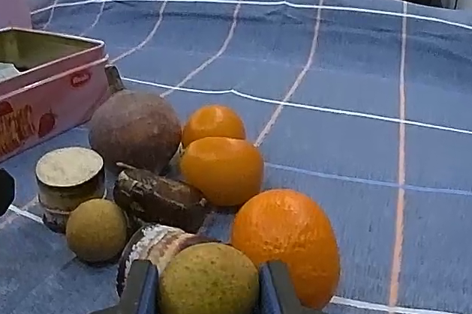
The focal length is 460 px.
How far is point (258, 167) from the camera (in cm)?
21.8
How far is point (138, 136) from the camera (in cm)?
22.9
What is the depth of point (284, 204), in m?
0.15
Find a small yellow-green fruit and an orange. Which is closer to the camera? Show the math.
Small yellow-green fruit: pixel (208, 285), depth: about 10.9 cm
Orange: pixel (280, 225), depth: about 14.9 cm
Depths: 10.9 < 14.9
Closer: small yellow-green fruit
